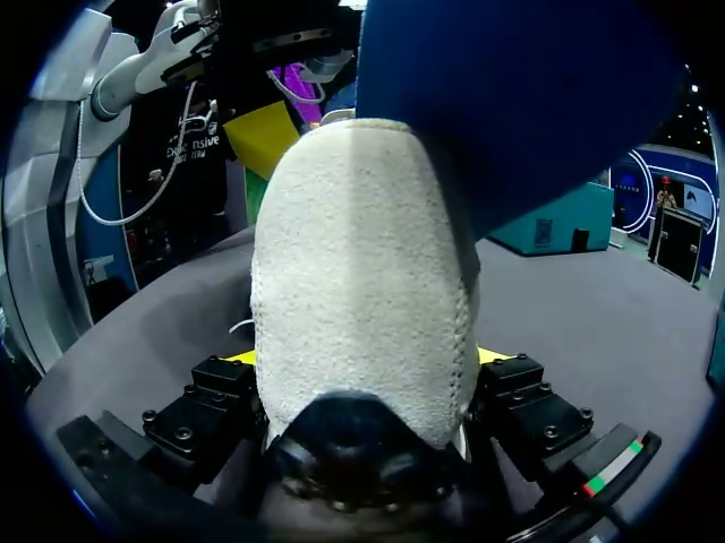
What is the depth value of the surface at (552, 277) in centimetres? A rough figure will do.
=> 25
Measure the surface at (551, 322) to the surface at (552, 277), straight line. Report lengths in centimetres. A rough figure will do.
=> 12
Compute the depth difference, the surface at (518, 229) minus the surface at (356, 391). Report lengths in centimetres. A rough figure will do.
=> 29
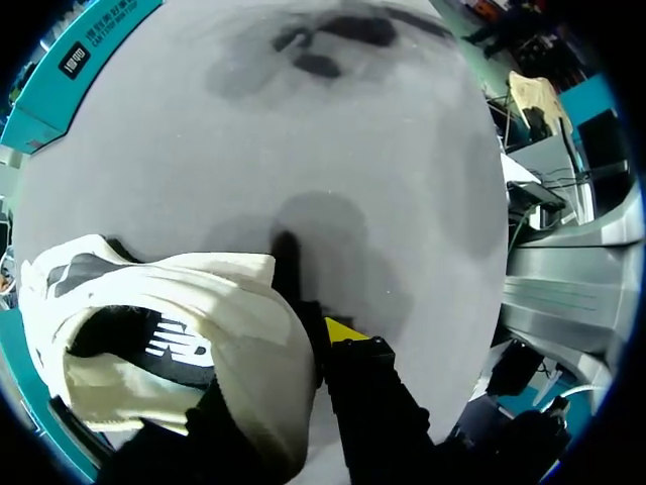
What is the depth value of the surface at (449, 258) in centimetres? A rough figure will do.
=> 17
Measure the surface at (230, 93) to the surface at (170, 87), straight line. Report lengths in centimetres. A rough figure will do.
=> 8
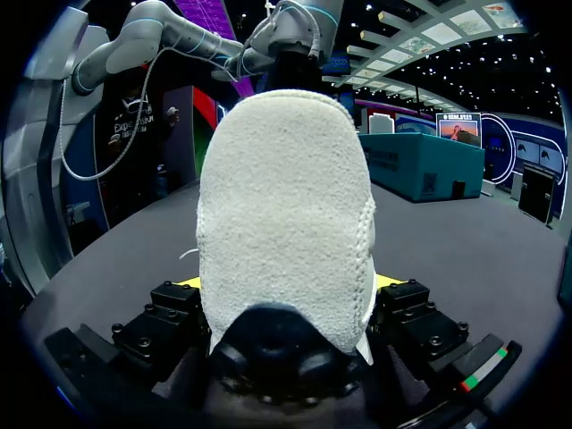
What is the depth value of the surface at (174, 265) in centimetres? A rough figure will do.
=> 17
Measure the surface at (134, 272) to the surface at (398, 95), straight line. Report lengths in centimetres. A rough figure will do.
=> 830
